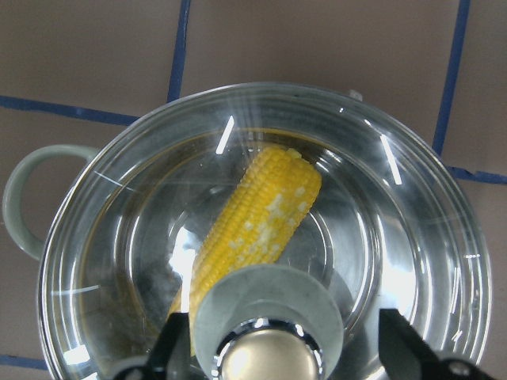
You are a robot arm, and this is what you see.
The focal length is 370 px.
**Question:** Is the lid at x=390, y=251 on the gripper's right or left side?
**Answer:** Confirmed: right.

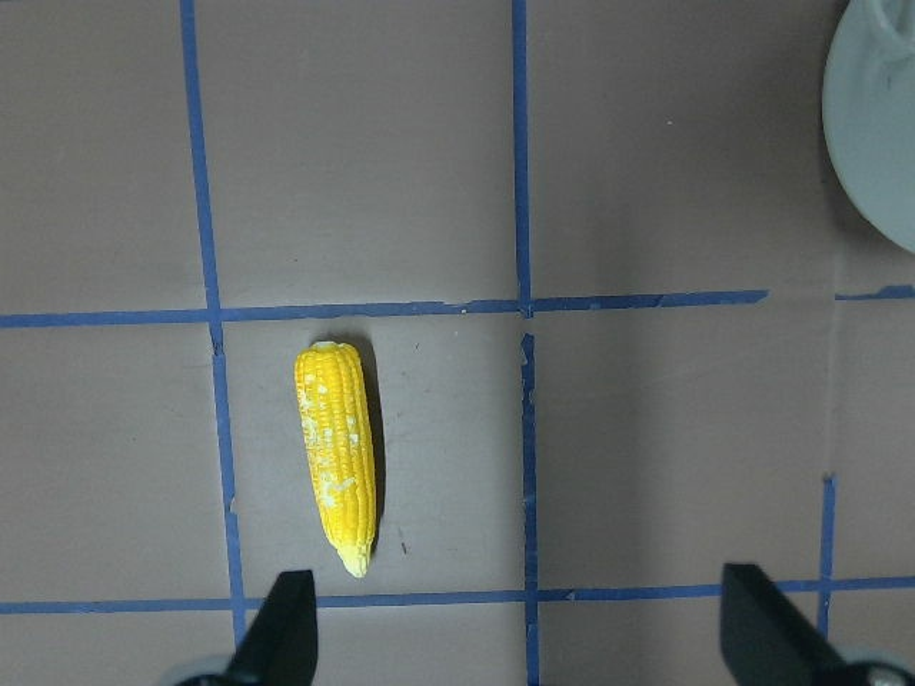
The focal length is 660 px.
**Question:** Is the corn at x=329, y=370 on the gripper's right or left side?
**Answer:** Confirmed: left.

